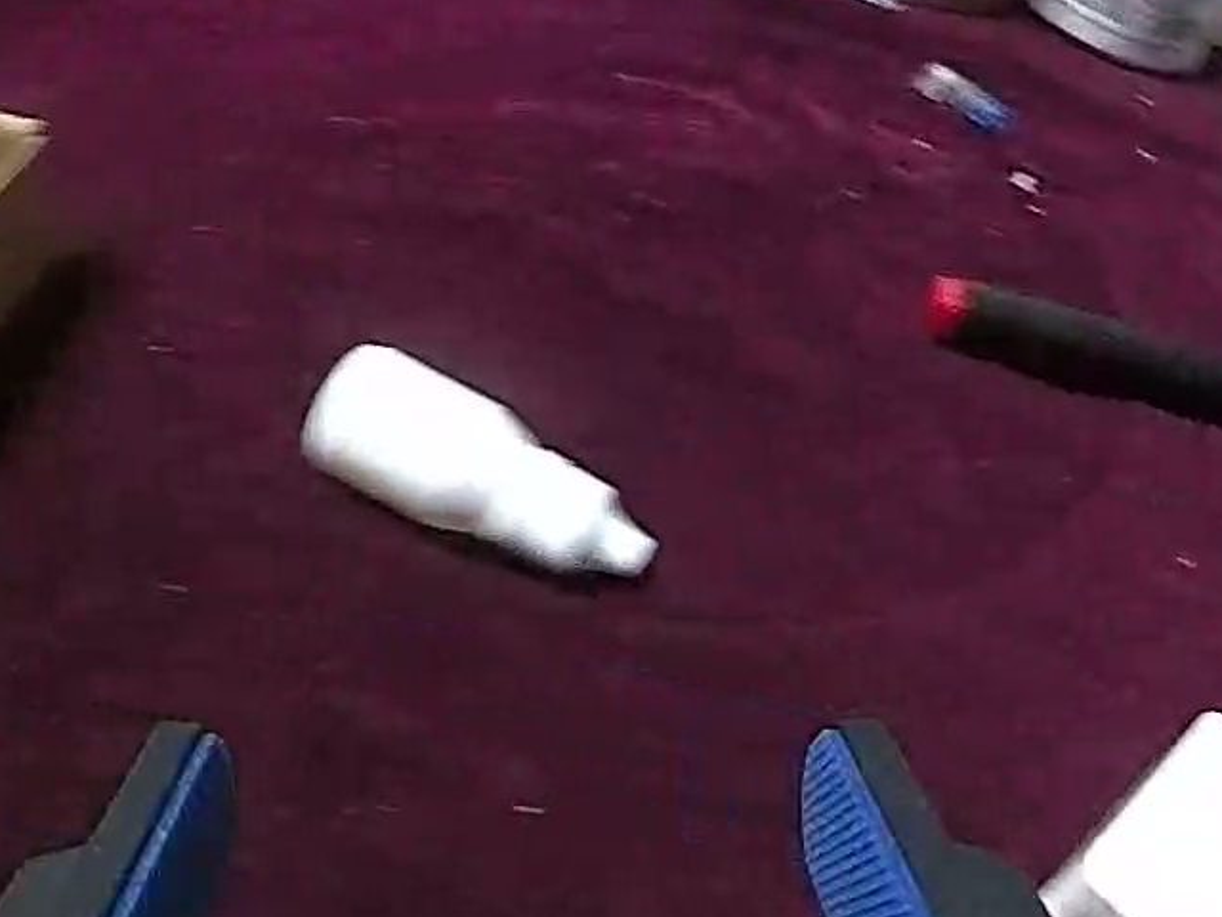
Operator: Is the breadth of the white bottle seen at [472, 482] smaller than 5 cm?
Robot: Yep.
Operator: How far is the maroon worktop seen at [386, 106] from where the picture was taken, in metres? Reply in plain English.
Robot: The maroon worktop seen at [386, 106] lies at roughly 0.334 m from the camera.
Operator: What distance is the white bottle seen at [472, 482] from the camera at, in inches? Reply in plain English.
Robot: In this image, the depth of the white bottle seen at [472, 482] is roughly 8.7 in.
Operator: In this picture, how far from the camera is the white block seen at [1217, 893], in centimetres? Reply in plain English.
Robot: The depth of the white block seen at [1217, 893] is 15.9 cm.
